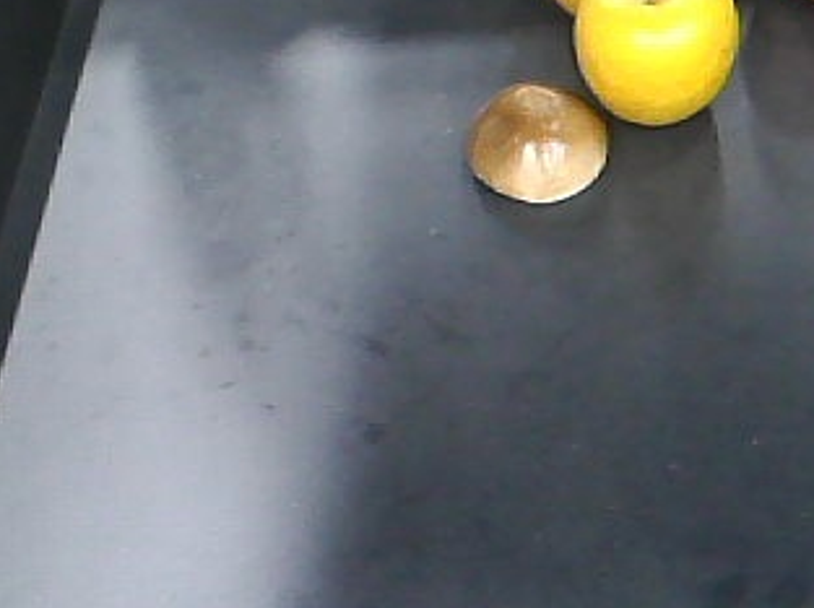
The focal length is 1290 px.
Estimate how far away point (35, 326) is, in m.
0.604
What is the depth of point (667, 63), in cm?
60.8
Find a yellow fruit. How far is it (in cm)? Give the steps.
Position in the image: (656, 29)
Edge pixels: (576, 40), (737, 40)
Size in the image = 737 − 576 = 161 px
True size ≈ 7.7 cm
Depth = focal length × true size / size in the image = 1290 × 7.7 / 161 = 61.7 cm
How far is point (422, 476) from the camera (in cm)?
54.3
